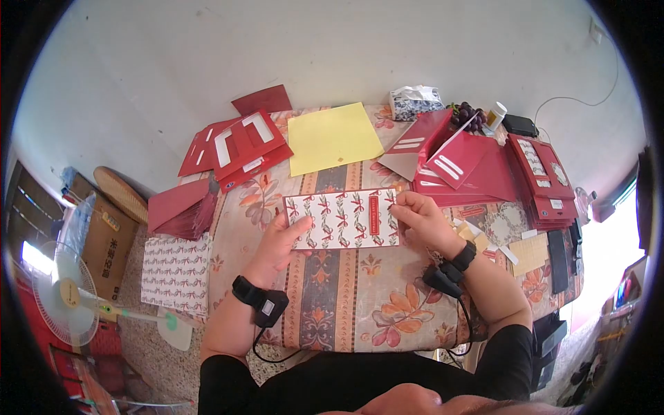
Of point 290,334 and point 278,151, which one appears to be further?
point 278,151

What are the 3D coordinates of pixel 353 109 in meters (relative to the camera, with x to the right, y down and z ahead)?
(0.067, -0.254, 0.549)

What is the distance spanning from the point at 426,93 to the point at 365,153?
0.804ft

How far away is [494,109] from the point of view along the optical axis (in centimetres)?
41.4

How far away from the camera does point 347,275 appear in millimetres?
352

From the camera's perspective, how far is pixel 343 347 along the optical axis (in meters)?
0.296

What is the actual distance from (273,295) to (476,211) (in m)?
0.412

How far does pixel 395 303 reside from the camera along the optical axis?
31.7 centimetres

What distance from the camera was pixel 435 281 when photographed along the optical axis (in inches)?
10.81

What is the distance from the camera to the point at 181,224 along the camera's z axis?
35.9 centimetres

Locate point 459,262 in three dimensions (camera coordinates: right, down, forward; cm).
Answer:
(19.5, 9.0, 26.6)

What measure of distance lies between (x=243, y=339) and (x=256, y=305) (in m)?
0.074

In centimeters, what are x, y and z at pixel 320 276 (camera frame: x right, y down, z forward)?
(-1.5, 13.1, 35.7)

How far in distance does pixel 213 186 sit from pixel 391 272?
0.462 m

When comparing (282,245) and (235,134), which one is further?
(235,134)

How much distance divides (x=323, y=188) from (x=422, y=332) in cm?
33.6

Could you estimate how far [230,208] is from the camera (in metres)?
0.448

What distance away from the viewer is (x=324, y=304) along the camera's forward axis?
336 mm

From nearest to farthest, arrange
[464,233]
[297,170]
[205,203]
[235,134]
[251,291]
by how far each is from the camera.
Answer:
[251,291], [464,233], [205,203], [297,170], [235,134]

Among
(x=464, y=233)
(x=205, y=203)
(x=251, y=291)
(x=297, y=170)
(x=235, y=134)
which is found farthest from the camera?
(x=235, y=134)

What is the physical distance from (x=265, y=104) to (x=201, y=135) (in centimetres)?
25.0

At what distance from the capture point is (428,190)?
38.9 centimetres
